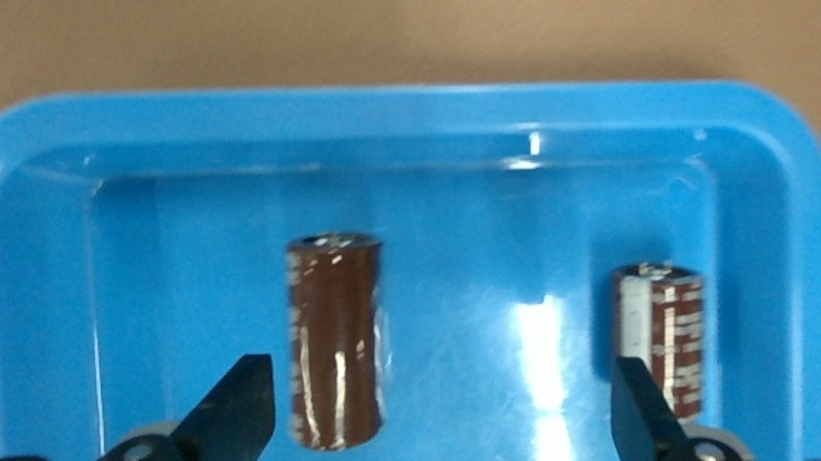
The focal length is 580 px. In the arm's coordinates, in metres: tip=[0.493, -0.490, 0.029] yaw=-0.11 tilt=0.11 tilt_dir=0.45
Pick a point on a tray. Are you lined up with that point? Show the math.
Tray: at (153, 208)
Where the gripper would land: (439, 347)
Gap right in the picture: about -0.094 m
Gap up in the picture: about 0.050 m
Picture right, in the arm's axes = (cos(yaw), sin(yaw)) = (cos(-0.11), sin(-0.11)) = (0.994, -0.110)
Picture up, in the arm's axes = (-sin(yaw), cos(yaw)) = (0.110, 0.994)
Move = gap right * picture right + gap up * picture up = -0.094 * (0.994, -0.110) + 0.050 * (0.110, 0.994) = (-0.088, 0.060) m
Goal = tip + move = (0.493, -0.490) + (-0.088, 0.060) = (0.405, -0.430) m
Distance to move = sqrt((-0.088)^2 + 0.060^2) = 0.107 m
Lined up (within 0.02 m)? 0.107 >= 0.02, so no
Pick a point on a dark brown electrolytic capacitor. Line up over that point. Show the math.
Dark brown electrolytic capacitor: at (334, 267)
Where the gripper would land: (439, 347)
Gap right in the picture: about -0.031 m
Gap up in the picture: about 0.034 m
Picture right, in the arm's axes = (cos(yaw), sin(yaw)) = (cos(-0.11), sin(-0.11)) = (0.994, -0.110)
Picture up, in the arm's axes = (-sin(yaw), cos(yaw)) = (0.110, 0.994)
Move = gap right * picture right + gap up * picture up = -0.031 * (0.994, -0.110) + 0.034 * (0.110, 0.994) = (-0.027, 0.037) m
Goal = tip + move = (0.493, -0.490) + (-0.027, 0.037) = (0.466, -0.453) m
Distance to move = sqrt((-0.027)^2 + 0.037^2) = 0.046 m
Already lined up (within 0.02 m)? 0.046 >= 0.02, so no
